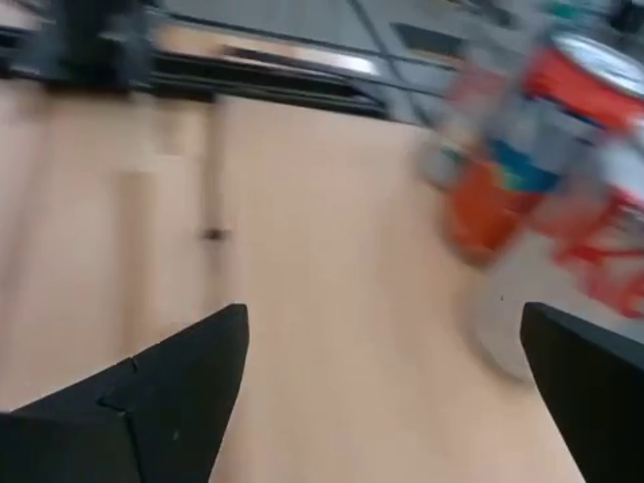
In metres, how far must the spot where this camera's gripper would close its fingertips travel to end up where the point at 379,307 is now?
0.120

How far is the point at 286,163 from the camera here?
28.2cm

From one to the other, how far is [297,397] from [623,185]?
0.151m

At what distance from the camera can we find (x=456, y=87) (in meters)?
0.271

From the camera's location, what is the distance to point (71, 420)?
51 mm

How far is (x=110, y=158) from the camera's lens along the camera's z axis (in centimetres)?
44.3

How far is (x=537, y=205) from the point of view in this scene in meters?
0.215

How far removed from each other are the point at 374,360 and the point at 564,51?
166 mm

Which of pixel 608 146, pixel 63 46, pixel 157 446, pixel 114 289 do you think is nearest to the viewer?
pixel 157 446

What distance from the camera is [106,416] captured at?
0.058m

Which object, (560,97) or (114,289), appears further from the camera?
(114,289)

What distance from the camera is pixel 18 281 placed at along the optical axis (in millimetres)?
339

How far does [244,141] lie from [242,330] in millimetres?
205

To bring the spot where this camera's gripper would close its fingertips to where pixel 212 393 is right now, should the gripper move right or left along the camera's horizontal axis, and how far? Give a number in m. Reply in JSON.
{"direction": "left", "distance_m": 0.039}

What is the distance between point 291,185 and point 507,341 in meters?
0.151

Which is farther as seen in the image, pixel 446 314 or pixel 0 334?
pixel 0 334

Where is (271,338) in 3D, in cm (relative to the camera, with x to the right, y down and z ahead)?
(-2.2, 4.4, 20.0)

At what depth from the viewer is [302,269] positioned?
0.755 feet

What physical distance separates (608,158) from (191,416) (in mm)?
169

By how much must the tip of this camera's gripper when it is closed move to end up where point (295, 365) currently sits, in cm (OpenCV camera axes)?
(-2.9, 3.6, 8.6)

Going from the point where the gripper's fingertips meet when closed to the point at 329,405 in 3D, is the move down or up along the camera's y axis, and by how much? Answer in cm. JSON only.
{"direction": "down", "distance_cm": 5.1}

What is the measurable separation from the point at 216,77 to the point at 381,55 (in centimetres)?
237.3

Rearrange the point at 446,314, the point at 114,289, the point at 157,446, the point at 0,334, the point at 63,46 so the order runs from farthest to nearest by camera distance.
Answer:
the point at 63,46 > the point at 114,289 > the point at 0,334 > the point at 446,314 > the point at 157,446

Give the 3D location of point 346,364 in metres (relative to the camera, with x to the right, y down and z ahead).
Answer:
(0.012, 0.057, 0.201)

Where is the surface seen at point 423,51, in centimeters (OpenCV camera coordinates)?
(68.9, -128.5, 290.9)

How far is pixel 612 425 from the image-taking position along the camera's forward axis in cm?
7.2

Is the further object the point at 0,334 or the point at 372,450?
the point at 0,334
